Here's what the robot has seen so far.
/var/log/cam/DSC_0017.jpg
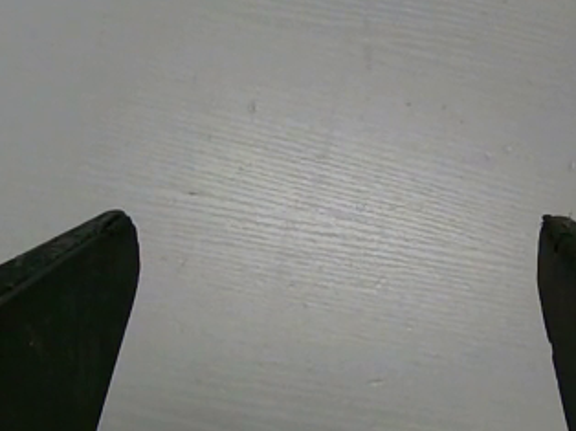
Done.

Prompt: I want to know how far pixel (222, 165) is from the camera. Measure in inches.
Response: 13.9 in

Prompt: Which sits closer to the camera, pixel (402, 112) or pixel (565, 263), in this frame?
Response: Pixel (565, 263)

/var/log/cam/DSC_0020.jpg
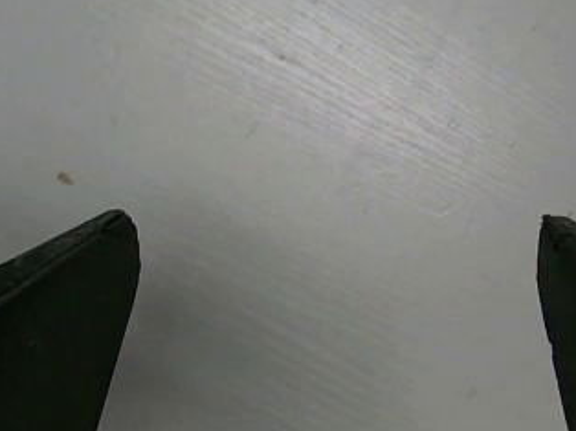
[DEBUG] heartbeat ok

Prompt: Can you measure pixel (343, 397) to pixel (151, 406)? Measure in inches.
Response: 3.2 in

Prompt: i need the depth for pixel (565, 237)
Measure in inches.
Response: 4.9 in

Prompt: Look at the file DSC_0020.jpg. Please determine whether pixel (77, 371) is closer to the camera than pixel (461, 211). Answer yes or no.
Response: Yes

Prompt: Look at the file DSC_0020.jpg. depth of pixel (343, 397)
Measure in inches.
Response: 12.6 in

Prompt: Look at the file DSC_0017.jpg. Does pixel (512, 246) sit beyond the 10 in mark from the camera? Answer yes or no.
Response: Yes

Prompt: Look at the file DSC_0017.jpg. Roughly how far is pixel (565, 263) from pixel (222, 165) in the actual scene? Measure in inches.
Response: 9.6 in

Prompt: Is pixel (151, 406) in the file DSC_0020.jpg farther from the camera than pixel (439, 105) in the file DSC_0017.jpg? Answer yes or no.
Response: No

